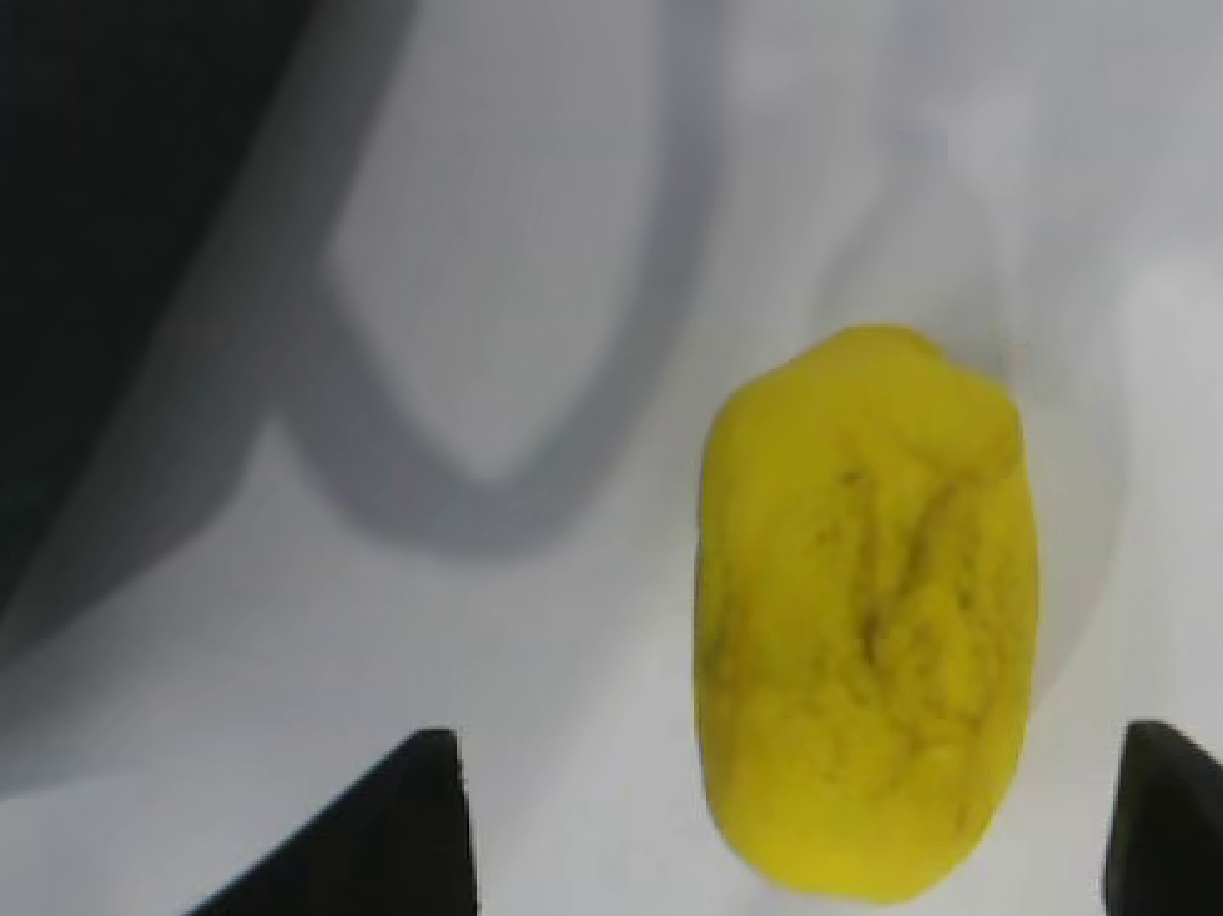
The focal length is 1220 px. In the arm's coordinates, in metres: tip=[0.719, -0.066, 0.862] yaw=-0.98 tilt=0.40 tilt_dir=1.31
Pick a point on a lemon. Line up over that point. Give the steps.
Lemon: at (864, 612)
Where the gripper would land: (819, 760)
Offset right in the picture ≈ 0.005 m
Offset up in the picture ≈ 0.017 m
Picture right, in the arm's axes = (cos(yaw), sin(yaw)) = (cos(-0.98), sin(-0.98)) = (0.557, -0.830)
Picture up, in the arm's axes = (-sin(yaw), cos(yaw)) = (0.830, 0.557)
Move = offset right * picture right + offset up * picture up = 0.005 * (0.557, -0.830) + 0.017 * (0.830, 0.557) = (0.017, 0.005) m
Goal = tip + move = (0.719, -0.066) + (0.017, 0.005) = (0.736, -0.061) m
Distance to move = sqrt(0.017^2 + 0.005^2) = 0.018 m
Lined up before moving (within 0.02 m)? 0.018 < 0.02, so yes
